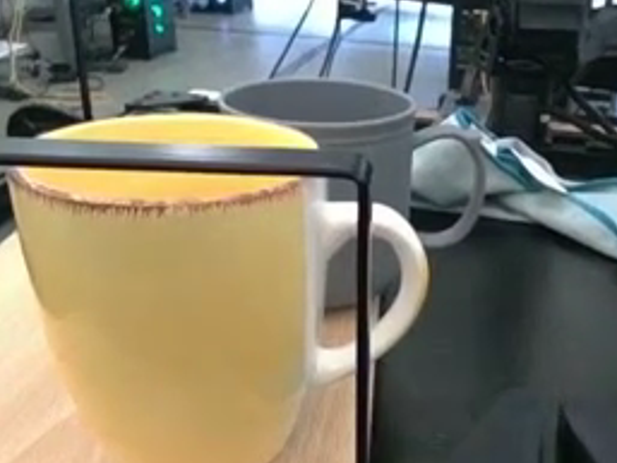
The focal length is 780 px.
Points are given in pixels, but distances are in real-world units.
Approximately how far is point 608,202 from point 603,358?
205 millimetres

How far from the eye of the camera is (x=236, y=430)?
9.67 inches

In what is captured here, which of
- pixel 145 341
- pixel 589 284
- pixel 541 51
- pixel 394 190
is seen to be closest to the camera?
pixel 145 341

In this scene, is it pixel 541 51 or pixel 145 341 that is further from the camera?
pixel 541 51

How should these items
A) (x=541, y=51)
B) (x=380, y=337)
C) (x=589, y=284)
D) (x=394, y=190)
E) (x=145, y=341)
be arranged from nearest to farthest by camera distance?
(x=145, y=341)
(x=380, y=337)
(x=394, y=190)
(x=589, y=284)
(x=541, y=51)

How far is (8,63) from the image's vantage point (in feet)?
12.586

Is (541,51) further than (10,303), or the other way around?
(541,51)

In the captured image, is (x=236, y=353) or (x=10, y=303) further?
(x=10, y=303)

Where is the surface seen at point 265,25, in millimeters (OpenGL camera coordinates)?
(-217, 1170, -4694)

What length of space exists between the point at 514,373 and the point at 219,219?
0.235 metres

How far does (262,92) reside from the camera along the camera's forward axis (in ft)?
1.269

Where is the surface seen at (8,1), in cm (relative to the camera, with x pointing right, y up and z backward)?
(-137.0, 107.3, -413.4)

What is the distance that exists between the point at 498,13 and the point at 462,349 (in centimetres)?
37.2

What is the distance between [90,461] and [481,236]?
346 millimetres

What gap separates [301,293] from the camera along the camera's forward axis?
0.236m

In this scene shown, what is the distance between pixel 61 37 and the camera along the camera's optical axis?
3998 mm

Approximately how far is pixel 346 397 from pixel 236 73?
139.75 inches

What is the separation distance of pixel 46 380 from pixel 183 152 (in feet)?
0.720

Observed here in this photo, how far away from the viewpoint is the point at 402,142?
0.348 meters

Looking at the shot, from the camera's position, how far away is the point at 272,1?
4.816 m

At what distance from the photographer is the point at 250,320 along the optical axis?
225 mm

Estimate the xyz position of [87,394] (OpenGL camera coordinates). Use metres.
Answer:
(-0.064, -0.049, -0.246)

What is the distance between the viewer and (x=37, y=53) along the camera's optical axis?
156.15 inches
